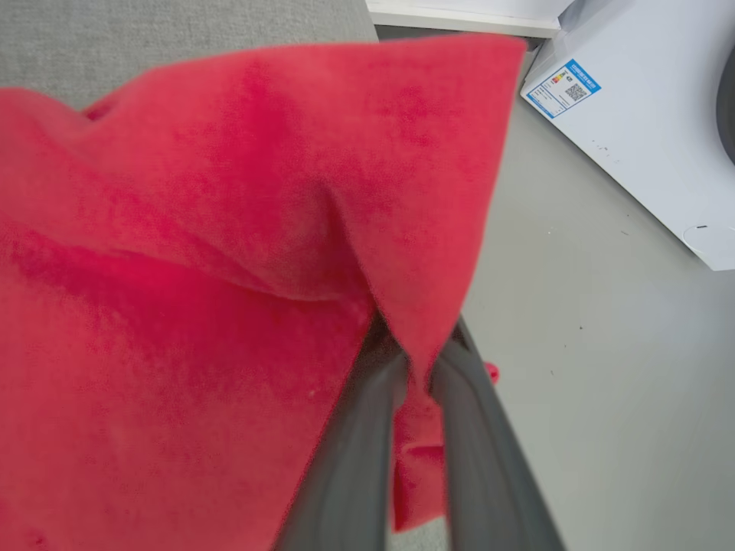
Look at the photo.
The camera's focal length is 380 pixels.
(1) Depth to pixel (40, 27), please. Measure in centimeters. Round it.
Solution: ~15cm.
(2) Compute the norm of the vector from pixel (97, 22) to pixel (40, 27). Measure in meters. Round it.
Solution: ~0.02m.
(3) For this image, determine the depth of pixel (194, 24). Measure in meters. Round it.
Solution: ~0.17m.
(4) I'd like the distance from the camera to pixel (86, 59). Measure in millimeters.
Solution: ~150mm.
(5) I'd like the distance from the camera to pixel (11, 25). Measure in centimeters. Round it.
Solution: ~14cm.
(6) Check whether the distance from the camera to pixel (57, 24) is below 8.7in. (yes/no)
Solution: Yes.
